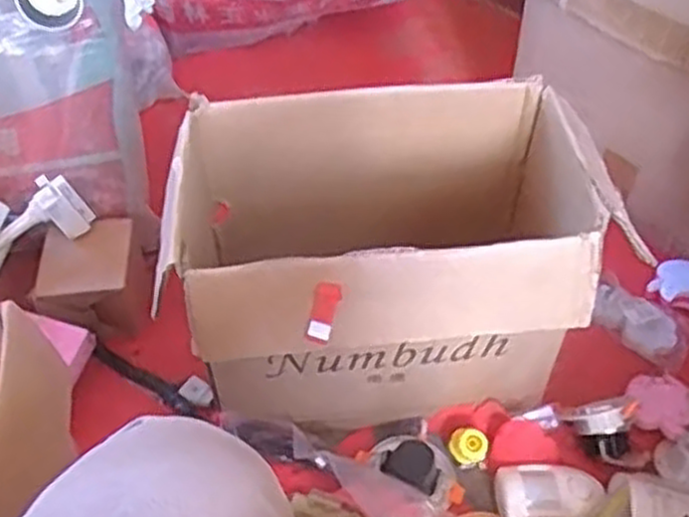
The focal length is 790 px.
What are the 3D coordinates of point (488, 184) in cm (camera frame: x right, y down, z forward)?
(16.0, -8.2, 88.6)

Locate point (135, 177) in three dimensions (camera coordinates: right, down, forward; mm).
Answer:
(-266, -103, 996)

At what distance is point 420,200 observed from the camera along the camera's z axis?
2.978ft

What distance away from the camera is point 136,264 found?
0.979 meters

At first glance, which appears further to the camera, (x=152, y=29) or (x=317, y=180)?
(x=152, y=29)

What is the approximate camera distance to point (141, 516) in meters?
0.346

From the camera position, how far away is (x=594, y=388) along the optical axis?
968 mm

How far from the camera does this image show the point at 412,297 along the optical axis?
674mm

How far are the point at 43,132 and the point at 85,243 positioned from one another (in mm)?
146

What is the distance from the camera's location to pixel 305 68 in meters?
1.444

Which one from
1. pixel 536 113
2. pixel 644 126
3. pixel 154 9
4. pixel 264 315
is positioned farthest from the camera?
pixel 154 9

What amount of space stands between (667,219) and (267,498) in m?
0.797

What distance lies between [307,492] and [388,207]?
1.084 ft

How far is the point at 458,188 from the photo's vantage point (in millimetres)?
890

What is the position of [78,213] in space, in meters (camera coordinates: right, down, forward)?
(-0.320, -0.054, 0.936)

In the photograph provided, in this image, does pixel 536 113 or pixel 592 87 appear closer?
pixel 536 113

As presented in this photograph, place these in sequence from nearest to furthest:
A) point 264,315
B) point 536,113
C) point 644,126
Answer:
1. point 264,315
2. point 536,113
3. point 644,126

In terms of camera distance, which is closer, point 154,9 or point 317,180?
point 317,180

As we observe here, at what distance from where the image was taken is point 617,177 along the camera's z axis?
1029 mm

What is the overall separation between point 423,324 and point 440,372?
116 millimetres

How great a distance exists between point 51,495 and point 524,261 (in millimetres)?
424

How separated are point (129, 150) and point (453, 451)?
0.535 metres

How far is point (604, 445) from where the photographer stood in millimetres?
849
